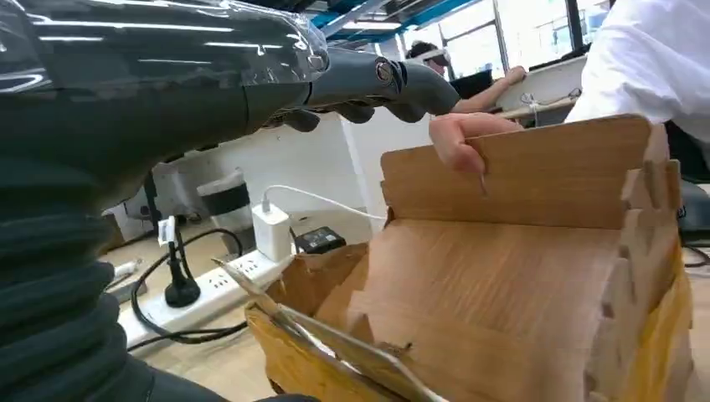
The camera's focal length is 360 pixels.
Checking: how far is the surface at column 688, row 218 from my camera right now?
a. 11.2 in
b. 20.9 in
a. 11.2 in
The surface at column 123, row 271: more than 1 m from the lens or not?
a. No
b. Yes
a. No
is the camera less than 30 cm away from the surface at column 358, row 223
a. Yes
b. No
b. No
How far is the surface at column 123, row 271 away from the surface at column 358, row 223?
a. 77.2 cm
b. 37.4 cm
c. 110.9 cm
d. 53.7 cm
d. 53.7 cm
